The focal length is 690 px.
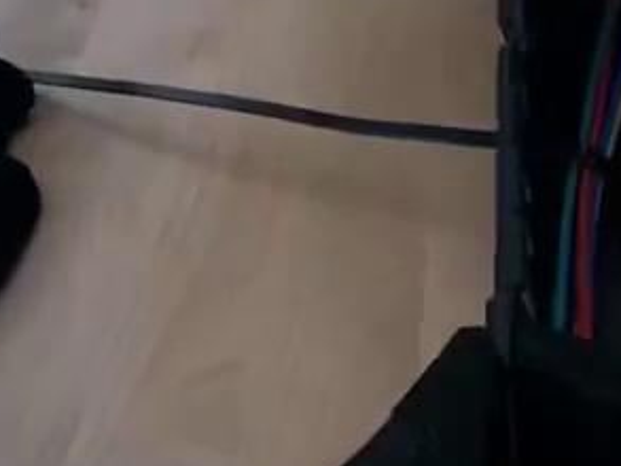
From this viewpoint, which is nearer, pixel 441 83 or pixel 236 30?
pixel 441 83

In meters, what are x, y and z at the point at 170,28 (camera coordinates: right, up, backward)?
(-0.048, 0.073, -0.259)

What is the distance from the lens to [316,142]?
207mm

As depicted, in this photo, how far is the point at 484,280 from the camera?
6.45 inches

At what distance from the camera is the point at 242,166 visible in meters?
0.21

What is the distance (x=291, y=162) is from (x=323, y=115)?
0.74 inches

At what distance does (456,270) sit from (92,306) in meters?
0.10

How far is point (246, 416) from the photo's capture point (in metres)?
0.16

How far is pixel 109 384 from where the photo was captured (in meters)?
0.18

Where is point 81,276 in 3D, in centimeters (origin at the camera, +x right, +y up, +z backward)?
(-6.2, -1.2, -20.5)

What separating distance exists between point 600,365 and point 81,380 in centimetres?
14.4

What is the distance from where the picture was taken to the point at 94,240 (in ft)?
0.70

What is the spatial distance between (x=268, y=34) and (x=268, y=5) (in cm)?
1.6

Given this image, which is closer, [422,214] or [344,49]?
[422,214]

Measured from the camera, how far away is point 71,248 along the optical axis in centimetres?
21.3

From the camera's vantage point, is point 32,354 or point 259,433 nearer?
point 259,433

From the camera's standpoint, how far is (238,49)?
0.24 metres

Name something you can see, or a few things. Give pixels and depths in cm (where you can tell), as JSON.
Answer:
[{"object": "cables", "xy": [596, 123]}, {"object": "thin black strip", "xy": [263, 113], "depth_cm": 22.1}]
